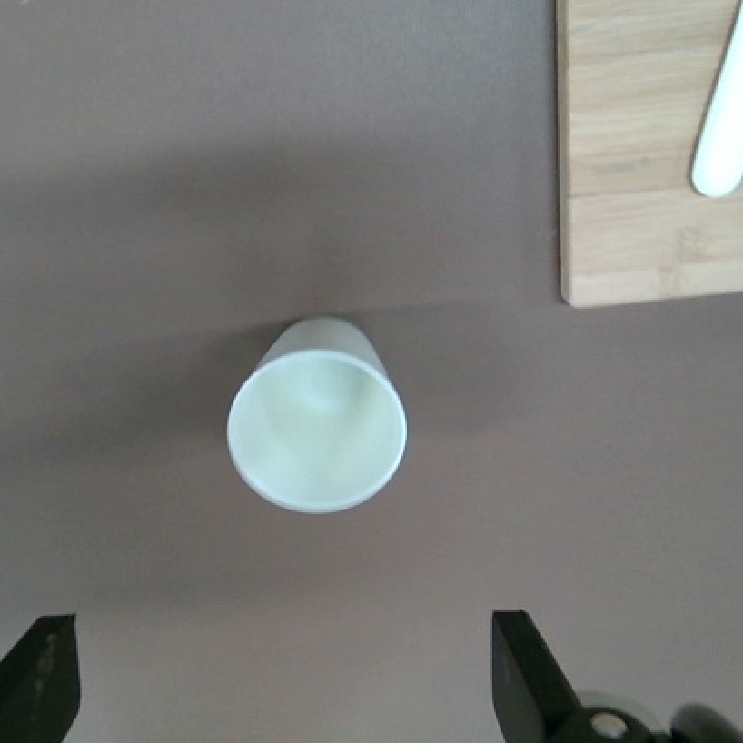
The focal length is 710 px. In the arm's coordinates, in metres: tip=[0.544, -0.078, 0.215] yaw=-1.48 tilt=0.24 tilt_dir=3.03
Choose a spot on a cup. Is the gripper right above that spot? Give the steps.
Cup: at (320, 384)
Spot straight below the gripper: (325, 335)
Offset right in the image ≈ -0.002 m
Offset up in the image ≈ -0.027 m
Image right, in the arm's axes = (cos(yaw), sin(yaw)) = (cos(-1.48), sin(-1.48)) = (0.091, -0.996)
Image up, in the arm's axes = (-sin(yaw), cos(yaw)) = (0.996, 0.091)
Move = offset right * image right + offset up * image up = -0.002 * (0.091, -0.996) + (-0.027) * (0.996, 0.091) = (-0.027, 0.000) m
Goal = tip + move = (0.544, -0.078) + (-0.027, 0.000) = (0.517, -0.078) m
Distance to move = sqrt((-0.027)^2 + 0.000^2) = 0.027 m
Lined up (within 0.02 m)? 0.027 >= 0.02, so no
